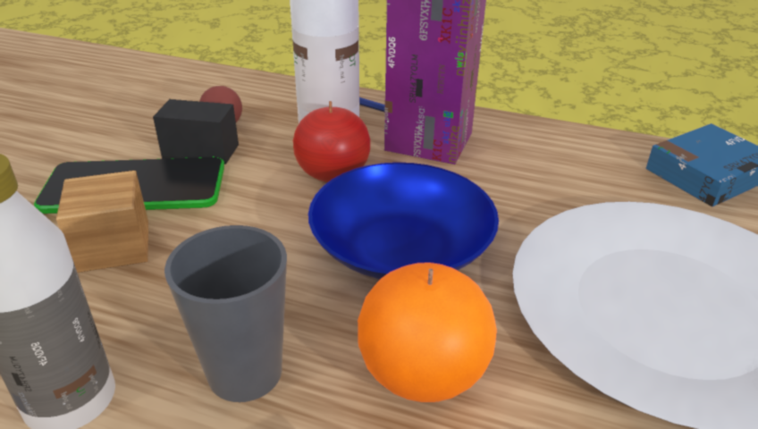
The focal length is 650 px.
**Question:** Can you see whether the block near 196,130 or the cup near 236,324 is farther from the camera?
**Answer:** the block

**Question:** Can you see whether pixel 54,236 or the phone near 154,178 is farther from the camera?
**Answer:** the phone near 154,178

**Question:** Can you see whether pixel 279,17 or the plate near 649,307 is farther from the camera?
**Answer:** pixel 279,17

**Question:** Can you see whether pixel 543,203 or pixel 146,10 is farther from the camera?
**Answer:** pixel 146,10

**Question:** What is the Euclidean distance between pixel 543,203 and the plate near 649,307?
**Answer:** 14.0 cm

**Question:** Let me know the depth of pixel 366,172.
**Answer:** 54.4 cm

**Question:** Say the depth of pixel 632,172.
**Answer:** 60.4 cm

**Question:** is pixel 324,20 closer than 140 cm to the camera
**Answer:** yes

